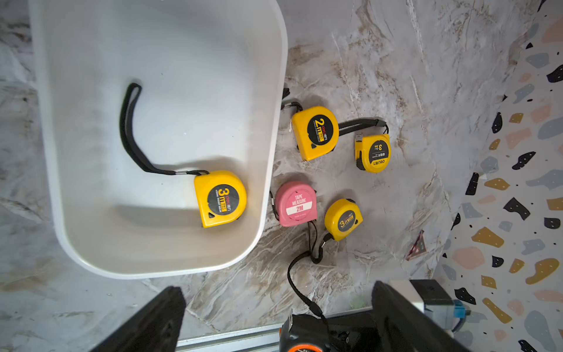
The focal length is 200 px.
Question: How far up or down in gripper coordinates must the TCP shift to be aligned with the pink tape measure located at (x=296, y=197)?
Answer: Down: 5.0 centimetres

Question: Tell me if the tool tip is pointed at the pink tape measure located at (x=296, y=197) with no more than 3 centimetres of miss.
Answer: No

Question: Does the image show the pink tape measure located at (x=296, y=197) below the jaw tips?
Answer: No

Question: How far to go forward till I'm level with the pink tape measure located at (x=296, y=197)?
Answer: ~16.9 centimetres

